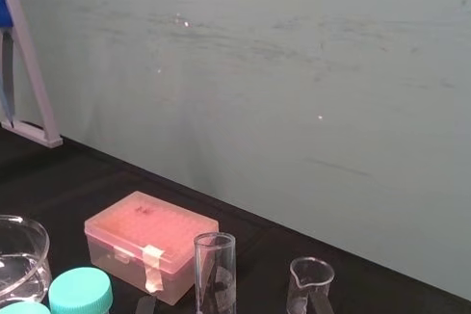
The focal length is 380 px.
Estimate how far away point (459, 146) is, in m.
0.58
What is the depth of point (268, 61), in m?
0.73
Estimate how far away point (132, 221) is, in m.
0.40
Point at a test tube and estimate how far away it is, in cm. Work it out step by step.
Pixel: (214, 247)
Edges: (197, 310), (235, 309)
Span in the image = √((235 - 197)² + (310 - 309)²) = 38 px
Physical span ≈ 1.7 cm
Distance from the camera = focal length · physical span / span in the image = 380 · 1.7 / 38 = 17.0 cm
